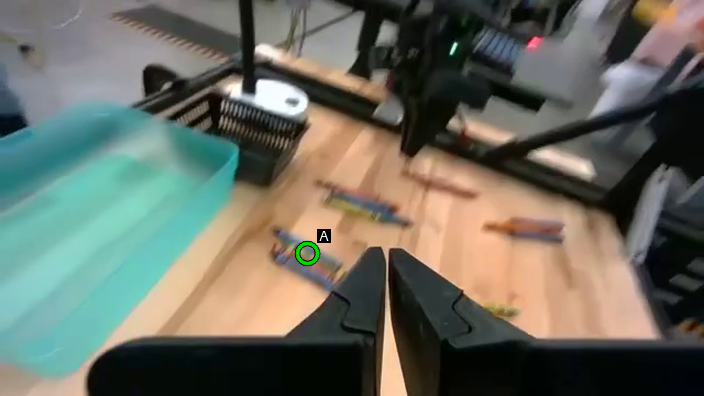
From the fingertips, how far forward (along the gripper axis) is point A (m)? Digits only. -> 0.247
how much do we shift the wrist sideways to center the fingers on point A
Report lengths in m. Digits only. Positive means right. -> -0.063
